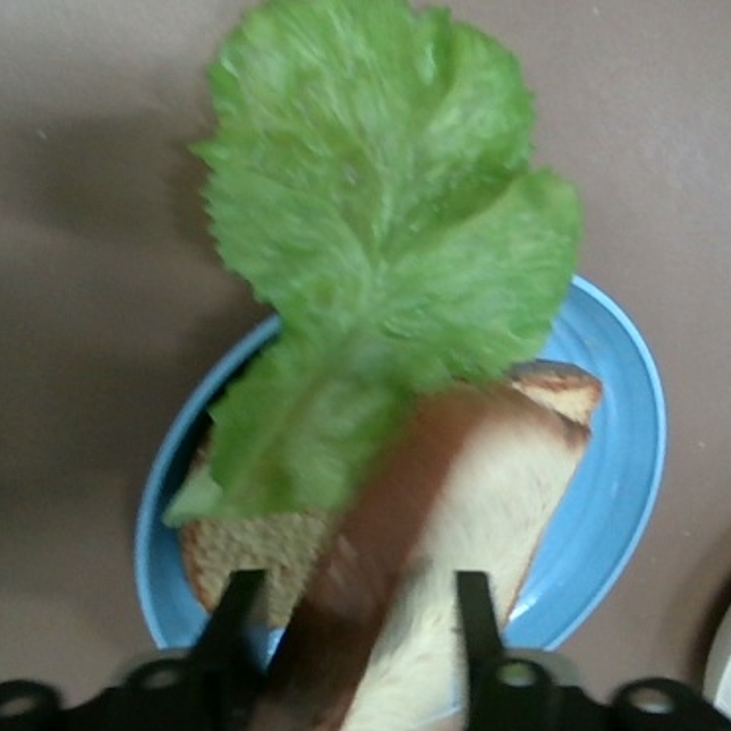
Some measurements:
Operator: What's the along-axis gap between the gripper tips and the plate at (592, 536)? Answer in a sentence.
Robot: The remaining forward travel before the fingers are even with the plate at (592, 536) is 6.2 in.
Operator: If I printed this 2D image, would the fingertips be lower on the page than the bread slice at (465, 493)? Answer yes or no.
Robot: Yes.
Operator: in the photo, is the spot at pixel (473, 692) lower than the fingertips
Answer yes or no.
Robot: Yes.
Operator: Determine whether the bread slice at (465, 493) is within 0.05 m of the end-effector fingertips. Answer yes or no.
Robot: yes
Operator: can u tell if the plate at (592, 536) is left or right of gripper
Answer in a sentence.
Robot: To grasp the plate at (592, 536), the jaws have to slide right.
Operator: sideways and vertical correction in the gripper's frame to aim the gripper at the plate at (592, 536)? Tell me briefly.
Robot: Go 3.5 in to the right and 1.7 in down.
